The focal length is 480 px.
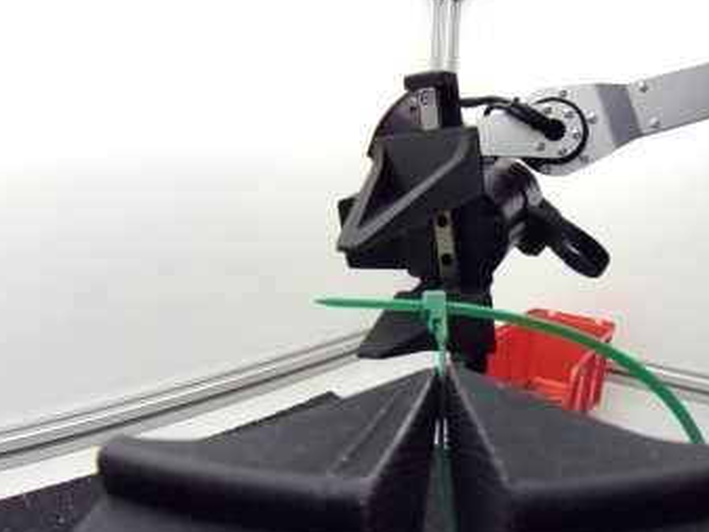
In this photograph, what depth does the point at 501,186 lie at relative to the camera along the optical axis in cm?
25.7

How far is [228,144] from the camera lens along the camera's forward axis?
2.201 ft

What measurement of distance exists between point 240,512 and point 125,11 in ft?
2.184

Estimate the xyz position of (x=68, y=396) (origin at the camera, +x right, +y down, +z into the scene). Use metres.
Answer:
(-0.397, 0.176, 0.550)

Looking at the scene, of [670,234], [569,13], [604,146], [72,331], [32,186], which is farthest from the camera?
[569,13]

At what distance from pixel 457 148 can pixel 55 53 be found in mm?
546

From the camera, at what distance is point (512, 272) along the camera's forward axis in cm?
88.1

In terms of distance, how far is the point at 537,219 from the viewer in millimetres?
270

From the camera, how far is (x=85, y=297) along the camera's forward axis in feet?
1.835

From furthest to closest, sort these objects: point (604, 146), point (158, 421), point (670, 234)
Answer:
point (670, 234) > point (158, 421) > point (604, 146)

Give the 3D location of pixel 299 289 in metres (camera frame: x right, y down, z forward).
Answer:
(-0.093, 0.039, 0.806)

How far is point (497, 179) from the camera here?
0.869 ft

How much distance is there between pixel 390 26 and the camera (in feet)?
2.739

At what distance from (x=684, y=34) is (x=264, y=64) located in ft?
2.225

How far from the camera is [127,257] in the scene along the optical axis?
1.952 ft

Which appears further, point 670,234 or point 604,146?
point 670,234

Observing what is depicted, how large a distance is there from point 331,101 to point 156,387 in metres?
0.536

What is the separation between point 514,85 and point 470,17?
0.614 feet

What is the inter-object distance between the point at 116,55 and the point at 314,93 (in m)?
0.339

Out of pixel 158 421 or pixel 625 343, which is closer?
pixel 158 421

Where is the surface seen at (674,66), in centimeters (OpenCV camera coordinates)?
(50.2, -32.5, 59.1)

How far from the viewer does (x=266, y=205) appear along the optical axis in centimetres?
73.5
